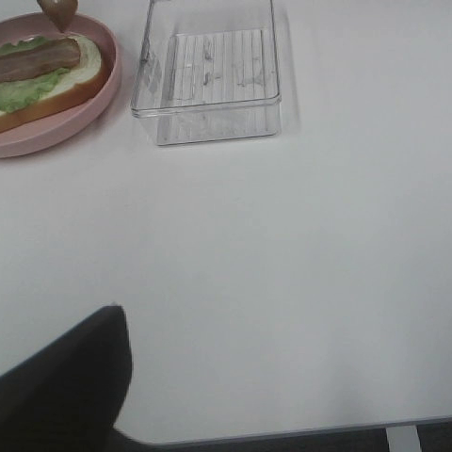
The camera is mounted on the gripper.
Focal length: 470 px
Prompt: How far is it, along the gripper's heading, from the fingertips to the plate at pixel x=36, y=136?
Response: Close to 32.8 centimetres.

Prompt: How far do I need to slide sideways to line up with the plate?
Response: Around 22.2 centimetres to the left.

